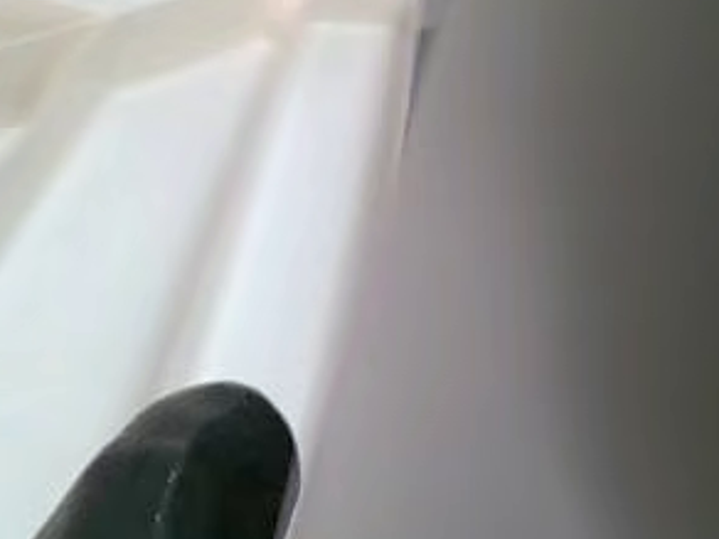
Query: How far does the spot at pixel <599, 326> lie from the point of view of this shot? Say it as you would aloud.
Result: Ten centimetres.
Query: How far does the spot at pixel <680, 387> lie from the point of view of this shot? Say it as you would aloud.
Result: Ten centimetres.
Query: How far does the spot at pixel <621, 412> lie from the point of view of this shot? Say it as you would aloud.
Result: Ten centimetres.
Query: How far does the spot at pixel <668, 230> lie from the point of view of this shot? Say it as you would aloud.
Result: Nine centimetres.
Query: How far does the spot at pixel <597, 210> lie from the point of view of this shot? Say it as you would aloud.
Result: Ten centimetres.
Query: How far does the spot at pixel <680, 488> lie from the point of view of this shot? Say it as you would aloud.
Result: Ten centimetres.
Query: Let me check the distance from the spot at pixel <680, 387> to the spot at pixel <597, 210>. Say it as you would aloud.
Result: Two centimetres.
